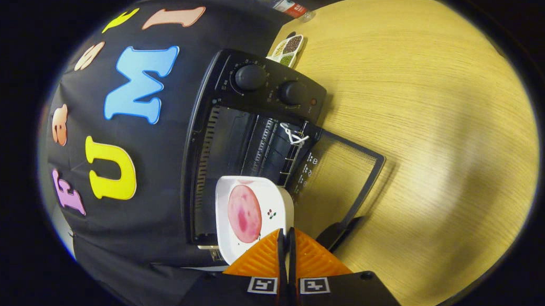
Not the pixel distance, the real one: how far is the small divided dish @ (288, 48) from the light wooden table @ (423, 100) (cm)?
My estimate is 36.7 cm.

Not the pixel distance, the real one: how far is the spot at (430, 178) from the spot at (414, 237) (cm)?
My estimate is 7.9 cm.

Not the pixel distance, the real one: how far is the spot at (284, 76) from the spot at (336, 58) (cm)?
My estimate is 13.5 cm.

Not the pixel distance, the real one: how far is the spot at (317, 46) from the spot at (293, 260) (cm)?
My estimate is 41.6 cm.

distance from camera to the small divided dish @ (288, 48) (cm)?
The depth is 37.3 cm.

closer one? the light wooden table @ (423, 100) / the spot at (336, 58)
The light wooden table @ (423, 100).

